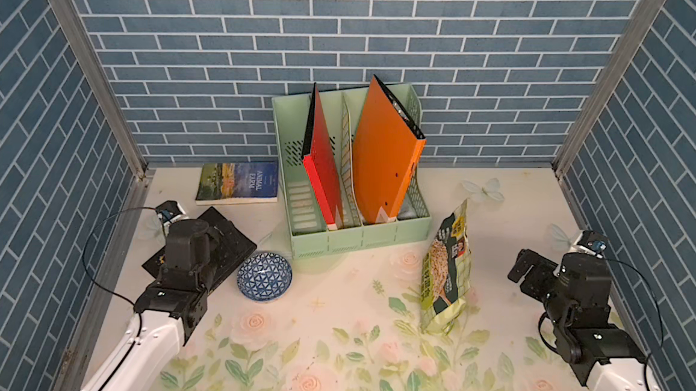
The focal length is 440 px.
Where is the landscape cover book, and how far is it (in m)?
(220, 183), 1.180 m
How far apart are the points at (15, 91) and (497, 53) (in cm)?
97.0
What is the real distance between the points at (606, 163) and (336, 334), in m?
0.774
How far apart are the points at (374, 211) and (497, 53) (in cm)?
45.2
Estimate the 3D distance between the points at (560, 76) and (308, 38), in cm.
60.5
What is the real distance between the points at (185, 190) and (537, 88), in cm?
93.1
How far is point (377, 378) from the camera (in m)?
0.869
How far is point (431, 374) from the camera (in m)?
0.872
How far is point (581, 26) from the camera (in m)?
0.961
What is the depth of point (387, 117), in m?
0.908
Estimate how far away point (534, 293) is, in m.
0.756
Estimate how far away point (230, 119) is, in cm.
114.2
